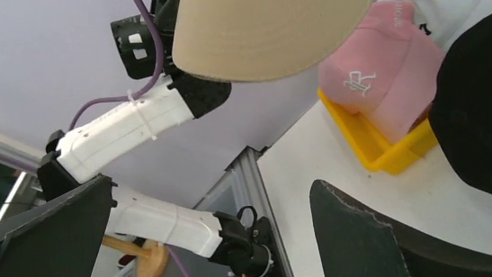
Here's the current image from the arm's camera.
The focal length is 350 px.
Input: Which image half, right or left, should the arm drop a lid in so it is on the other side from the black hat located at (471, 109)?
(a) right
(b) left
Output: (b) left
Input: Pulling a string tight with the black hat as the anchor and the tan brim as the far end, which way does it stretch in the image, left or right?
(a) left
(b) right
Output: (a) left
